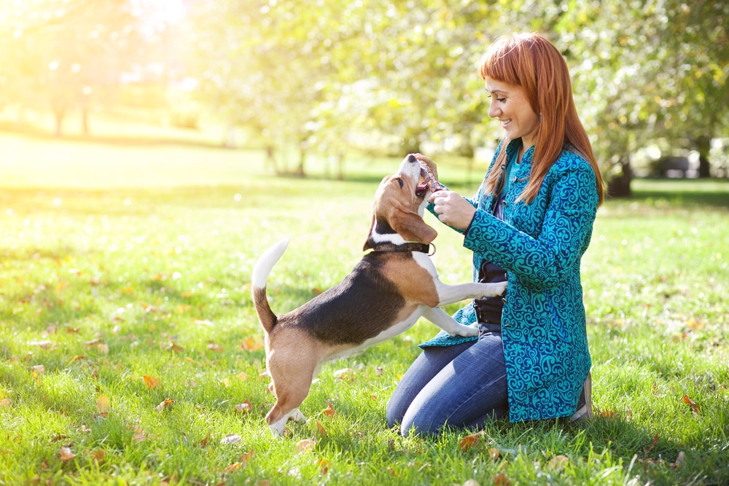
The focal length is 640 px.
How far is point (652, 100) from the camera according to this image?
1070cm

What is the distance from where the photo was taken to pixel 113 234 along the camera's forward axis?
36.7 feet

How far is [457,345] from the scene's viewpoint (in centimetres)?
393

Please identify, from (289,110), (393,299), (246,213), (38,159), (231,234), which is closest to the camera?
(393,299)

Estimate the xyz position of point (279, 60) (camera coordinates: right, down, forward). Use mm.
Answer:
(-2802, -6037, 21203)

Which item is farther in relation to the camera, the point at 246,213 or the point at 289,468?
the point at 246,213

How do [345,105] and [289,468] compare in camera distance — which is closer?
[289,468]

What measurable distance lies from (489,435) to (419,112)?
11206mm

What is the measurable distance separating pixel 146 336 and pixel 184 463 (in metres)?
2.60

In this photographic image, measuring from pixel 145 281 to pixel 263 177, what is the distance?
1019 inches

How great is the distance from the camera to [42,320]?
19.2 feet

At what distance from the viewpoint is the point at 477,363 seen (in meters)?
3.56

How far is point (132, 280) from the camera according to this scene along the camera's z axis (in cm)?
745

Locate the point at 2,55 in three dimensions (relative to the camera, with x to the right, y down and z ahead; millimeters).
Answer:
(-8896, -4605, 15797)

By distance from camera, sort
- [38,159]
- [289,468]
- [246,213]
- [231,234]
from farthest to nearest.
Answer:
[38,159] > [246,213] > [231,234] > [289,468]

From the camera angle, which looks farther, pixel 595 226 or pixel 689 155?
pixel 689 155

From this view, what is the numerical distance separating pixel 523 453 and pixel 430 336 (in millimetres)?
2603

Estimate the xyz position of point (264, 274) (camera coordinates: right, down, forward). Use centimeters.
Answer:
(-57, 18, 365)

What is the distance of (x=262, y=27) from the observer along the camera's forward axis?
46.3 ft

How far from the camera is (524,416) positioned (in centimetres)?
342

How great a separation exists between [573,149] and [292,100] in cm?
2108

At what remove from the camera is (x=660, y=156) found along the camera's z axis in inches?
1222

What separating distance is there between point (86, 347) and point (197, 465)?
99.2 inches
